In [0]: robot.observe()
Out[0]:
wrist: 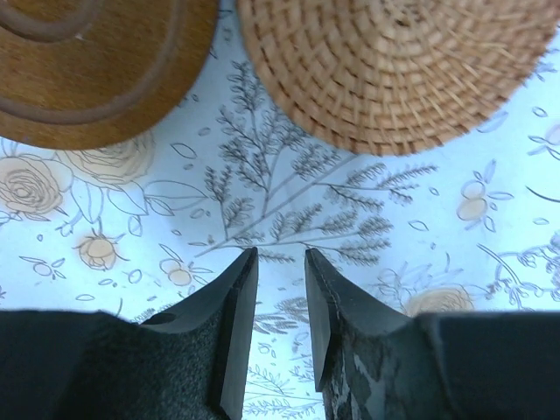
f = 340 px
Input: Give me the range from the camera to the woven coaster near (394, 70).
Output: about 11.5 centimetres
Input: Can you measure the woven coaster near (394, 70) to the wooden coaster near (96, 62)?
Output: about 9.8 centimetres
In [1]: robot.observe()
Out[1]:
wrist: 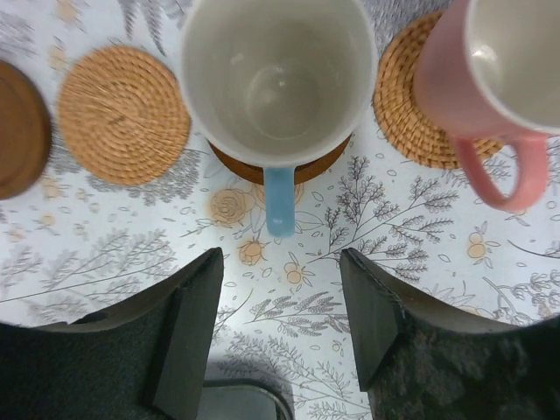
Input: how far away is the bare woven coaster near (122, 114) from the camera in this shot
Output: about 24.8 centimetres
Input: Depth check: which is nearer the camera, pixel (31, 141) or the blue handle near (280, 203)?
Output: the blue handle near (280, 203)
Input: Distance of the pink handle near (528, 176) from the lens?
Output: about 15.3 centimetres
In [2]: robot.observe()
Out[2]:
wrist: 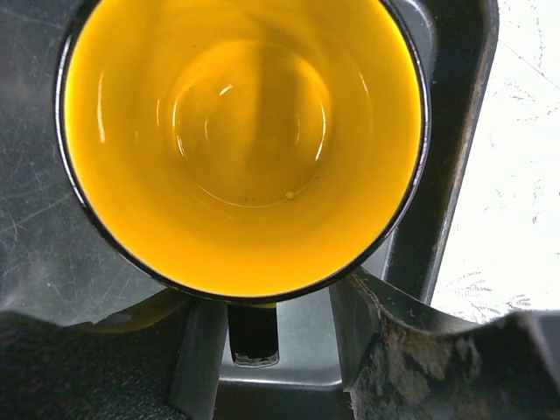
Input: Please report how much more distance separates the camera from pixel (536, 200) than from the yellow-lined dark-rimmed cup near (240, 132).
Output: about 4.3 centimetres
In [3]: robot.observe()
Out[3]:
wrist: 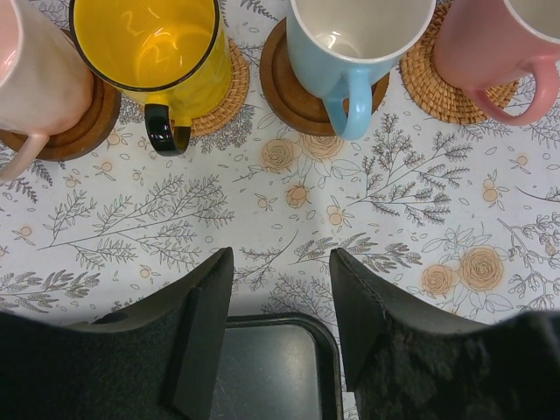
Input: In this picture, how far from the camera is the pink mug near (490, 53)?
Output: about 22.1 centimetres
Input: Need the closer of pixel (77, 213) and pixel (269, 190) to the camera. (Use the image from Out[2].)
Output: pixel (269, 190)
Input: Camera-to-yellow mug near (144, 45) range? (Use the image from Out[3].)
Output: about 27.2 centimetres
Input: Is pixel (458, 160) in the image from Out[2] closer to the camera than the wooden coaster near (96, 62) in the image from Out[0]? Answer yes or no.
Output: no
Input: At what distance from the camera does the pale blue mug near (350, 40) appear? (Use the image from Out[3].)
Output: about 27.7 centimetres
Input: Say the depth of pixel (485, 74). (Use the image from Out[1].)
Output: about 23.5 centimetres
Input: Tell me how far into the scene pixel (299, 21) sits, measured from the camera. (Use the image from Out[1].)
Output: about 16.9 centimetres
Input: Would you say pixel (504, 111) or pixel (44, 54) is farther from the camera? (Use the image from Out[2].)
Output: pixel (504, 111)
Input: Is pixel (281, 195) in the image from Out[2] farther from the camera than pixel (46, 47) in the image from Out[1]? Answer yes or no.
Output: no
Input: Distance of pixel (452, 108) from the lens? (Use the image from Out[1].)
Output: about 17.6 centimetres
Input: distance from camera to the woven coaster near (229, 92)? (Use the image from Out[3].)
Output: about 28.6 centimetres
